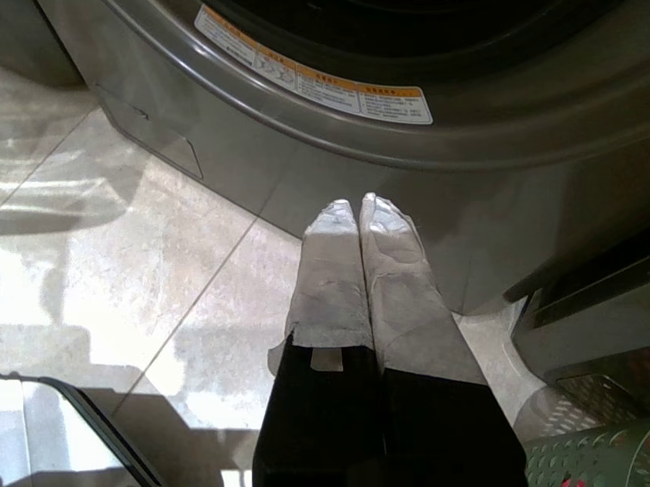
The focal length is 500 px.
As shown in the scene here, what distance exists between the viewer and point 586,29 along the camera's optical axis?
0.293m

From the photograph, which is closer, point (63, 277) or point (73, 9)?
point (73, 9)

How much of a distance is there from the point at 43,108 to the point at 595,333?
87.0cm

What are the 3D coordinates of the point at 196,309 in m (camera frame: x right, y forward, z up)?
(-0.186, 0.718, -0.095)

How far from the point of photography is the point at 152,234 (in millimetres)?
752

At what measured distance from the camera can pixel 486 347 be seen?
0.730m

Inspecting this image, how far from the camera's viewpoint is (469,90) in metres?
0.379

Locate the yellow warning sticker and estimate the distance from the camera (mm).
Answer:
(314,78), 447 mm

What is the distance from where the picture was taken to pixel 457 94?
0.387 meters

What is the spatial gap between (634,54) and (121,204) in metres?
0.689

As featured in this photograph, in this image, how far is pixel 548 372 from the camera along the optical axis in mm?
673

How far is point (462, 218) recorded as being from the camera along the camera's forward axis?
18.98 inches

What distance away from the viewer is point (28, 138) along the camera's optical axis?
0.794m

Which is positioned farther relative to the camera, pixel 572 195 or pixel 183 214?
pixel 183 214

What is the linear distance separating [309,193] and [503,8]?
11.64 inches

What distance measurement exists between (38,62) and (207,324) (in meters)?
0.498

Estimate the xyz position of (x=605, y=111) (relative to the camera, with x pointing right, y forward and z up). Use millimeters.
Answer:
(181, 321, 86)

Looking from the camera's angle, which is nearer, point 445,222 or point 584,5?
point 584,5
